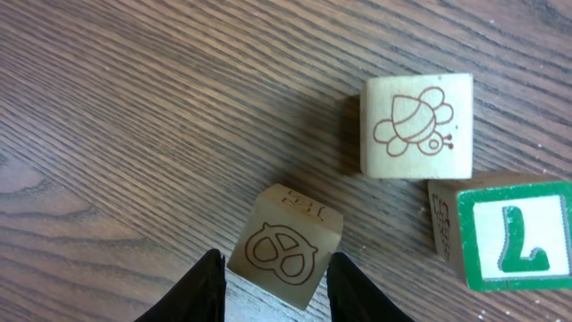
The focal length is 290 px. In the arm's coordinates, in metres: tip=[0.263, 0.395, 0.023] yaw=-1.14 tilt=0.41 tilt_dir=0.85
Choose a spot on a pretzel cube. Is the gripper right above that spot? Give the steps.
Pretzel cube: at (285, 246)
Spot straight below the gripper: (282, 266)
Gap right in the picture ≈ 0.002 m
Gap up in the picture ≈ 0.009 m
Picture right, in the arm's axes = (cos(yaw), sin(yaw)) = (cos(-1.14), sin(-1.14)) = (0.418, -0.909)
Picture up, in the arm's axes = (-sin(yaw), cos(yaw)) = (0.909, 0.418)
Move = gap right · picture right + gap up · picture up = 0.002 · (0.418, -0.909) + 0.009 · (0.909, 0.418) = (0.009, 0.002) m
Goal = tip + move = (0.263, 0.395) + (0.009, 0.002) = (0.272, 0.397) m
Distance to move = √(0.009² + 0.002²) = 0.009 m
Lined up (within 0.02 m)? 0.009 < 0.02, so yes
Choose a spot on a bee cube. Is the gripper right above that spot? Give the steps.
Bee cube: at (417, 106)
Spot straight below the gripper: (282, 266)
Gap right in the picture ≈ 0.040 m
Gap up in the picture ≈ 0.051 m
Picture right, in the arm's axes = (cos(yaw), sin(yaw)) = (cos(-1.14), sin(-1.14)) = (0.418, -0.909)
Picture up, in the arm's axes = (-sin(yaw), cos(yaw)) = (0.909, 0.418)
Move = gap right · picture right + gap up · picture up = 0.040 · (0.418, -0.909) + 0.051 · (0.909, 0.418) = (0.063, -0.015) m
Goal = tip + move = (0.263, 0.395) + (0.063, -0.015) = (0.326, 0.380) m
Distance to move = √(0.063² + (-0.015)²) = 0.065 m
Lined up (within 0.02 m)? 0.065 ≥ 0.02, so no
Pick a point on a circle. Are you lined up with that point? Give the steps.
Circle: at (434, 145)
Spot straight below the gripper: (282, 266)
Gap right in the picture ≈ 0.045 m
Gap up in the picture ≈ 0.040 m
Picture right, in the arm's axes = (cos(yaw), sin(yaw)) = (cos(-1.14), sin(-1.14)) = (0.418, -0.909)
Picture up, in the arm's axes = (-sin(yaw), cos(yaw)) = (0.909, 0.418)
Move = gap right · picture right + gap up · picture up = 0.045 · (0.418, -0.909) + 0.040 · (0.909, 0.418) = (0.055, -0.024) m
Goal = tip + move = (0.263, 0.395) + (0.055, -0.024) = (0.318, 0.371) m
Distance to move = √(0.055² + (-0.024)²) = 0.060 m
Lined up (within 0.02 m)? 0.060 ≥ 0.02, so no
